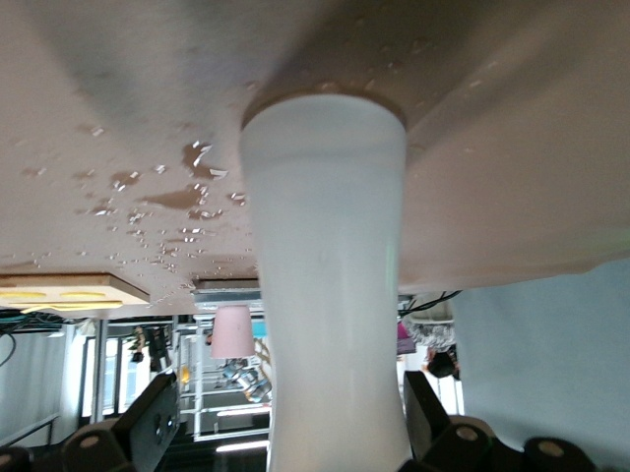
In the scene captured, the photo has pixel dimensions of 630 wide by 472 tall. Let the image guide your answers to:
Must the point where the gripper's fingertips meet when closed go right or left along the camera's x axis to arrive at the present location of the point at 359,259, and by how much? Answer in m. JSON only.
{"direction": "right", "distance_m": 0.026}

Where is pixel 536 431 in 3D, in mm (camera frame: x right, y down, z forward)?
(892, 788, 1531)

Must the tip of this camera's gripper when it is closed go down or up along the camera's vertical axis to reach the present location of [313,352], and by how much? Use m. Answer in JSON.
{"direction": "up", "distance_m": 0.019}

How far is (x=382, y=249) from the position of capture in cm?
14.2

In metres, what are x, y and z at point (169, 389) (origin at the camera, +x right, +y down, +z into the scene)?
(-0.054, 0.056, 0.140)

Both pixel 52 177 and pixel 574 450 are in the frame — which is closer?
pixel 574 450

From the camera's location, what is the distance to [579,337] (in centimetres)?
136.5

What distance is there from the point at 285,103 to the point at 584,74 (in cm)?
10.5

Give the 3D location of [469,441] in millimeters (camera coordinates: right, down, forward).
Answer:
(40, 54, 100)

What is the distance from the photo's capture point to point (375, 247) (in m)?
0.141

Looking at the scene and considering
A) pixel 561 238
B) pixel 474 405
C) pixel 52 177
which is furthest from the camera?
pixel 474 405

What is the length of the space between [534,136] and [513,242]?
294mm

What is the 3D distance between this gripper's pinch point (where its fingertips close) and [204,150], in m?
0.108

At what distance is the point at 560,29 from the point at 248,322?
61.4 centimetres

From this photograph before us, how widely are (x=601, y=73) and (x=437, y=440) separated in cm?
13.4

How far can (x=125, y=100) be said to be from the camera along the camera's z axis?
13.3 centimetres

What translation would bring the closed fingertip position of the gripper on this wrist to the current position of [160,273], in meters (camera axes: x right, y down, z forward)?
(-0.207, -0.009, 0.365)

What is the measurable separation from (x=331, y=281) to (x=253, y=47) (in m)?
0.079

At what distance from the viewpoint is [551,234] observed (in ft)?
1.324

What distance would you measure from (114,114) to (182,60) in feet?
0.145

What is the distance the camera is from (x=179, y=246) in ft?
1.202

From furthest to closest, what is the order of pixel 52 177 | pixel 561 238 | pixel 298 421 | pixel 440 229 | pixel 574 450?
pixel 561 238, pixel 440 229, pixel 52 177, pixel 298 421, pixel 574 450

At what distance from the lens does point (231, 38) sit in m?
0.107

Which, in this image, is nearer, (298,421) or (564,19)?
(564,19)

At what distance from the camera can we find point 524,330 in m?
1.645

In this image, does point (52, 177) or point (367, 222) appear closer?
point (367, 222)

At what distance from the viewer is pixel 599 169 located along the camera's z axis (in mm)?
221
